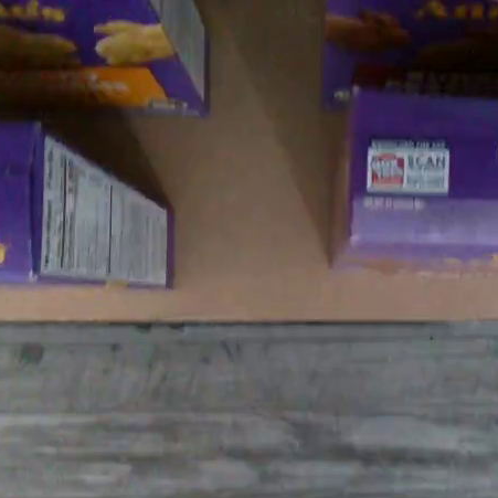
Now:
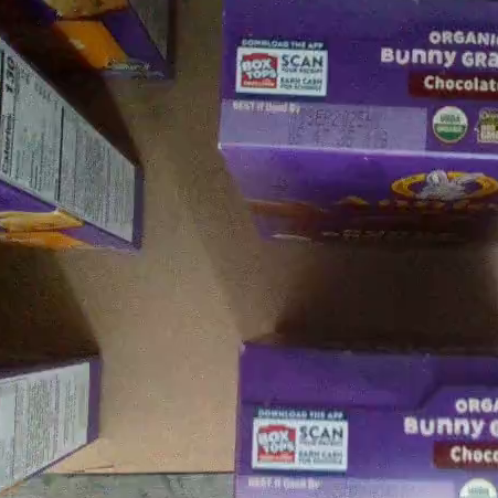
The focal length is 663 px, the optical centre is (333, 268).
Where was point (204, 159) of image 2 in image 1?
[266, 31]
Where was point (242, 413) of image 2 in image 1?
[357, 145]
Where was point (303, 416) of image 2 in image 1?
[410, 147]
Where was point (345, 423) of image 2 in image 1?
[446, 152]
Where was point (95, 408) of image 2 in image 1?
[169, 258]
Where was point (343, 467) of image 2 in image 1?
[445, 190]
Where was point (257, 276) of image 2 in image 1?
[316, 142]
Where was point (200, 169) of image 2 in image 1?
[262, 41]
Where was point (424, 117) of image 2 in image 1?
out of view
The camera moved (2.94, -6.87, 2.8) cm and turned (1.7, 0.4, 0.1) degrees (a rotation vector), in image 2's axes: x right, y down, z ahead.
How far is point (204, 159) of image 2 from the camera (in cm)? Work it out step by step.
In image 1: (266, 31)
Lens distortion: small
With the camera's turn undone = (266, 31) rotated by (-1.7, -0.4, -0.1) degrees = (262, 53)
Parallax in y = 53 - 159 = -106 px
Pixels from centre = 53 - 268 = -215 px
Depth = (focal length * move down - pixels from centre * move ahead) / parallax = (663 * (-6.87) - (-215) * 2.8) / (-106) = (-4554.81 - (-602)) / (-106) = -3952.81 / (-106) = 37.3 cm
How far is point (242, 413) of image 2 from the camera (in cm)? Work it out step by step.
In image 1: (357, 145)
Lens distortion: small
With the camera's turn undone = (357, 145) rotated by (-1.7, -0.4, -0.1) degrees = (352, 165)
Parallax in y = 165 - 413 = -248 px
Pixels from centre = 165 - 268 = -103 px
Depth = (focal length * move down - pixels from centre * move ahead) / parallax = (663 * (-6.87) - (-103) * 2.8) / (-248) = (-4554.81 - (-288.4)) / (-248) = -4266.41 / (-248) = 17.2 cm
